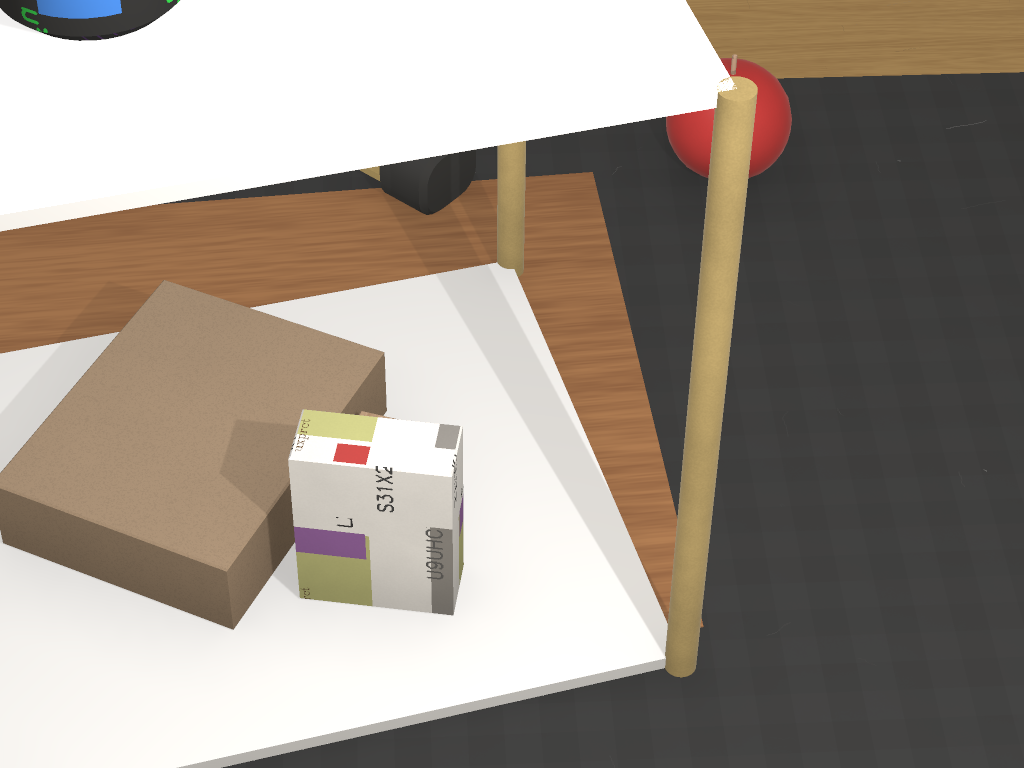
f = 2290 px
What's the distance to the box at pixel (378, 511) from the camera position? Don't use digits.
thirty-five inches
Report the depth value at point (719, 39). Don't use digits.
one hundred nine inches
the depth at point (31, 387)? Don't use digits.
forty inches
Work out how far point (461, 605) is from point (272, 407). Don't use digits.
five inches
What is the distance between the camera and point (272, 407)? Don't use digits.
thirty-seven inches
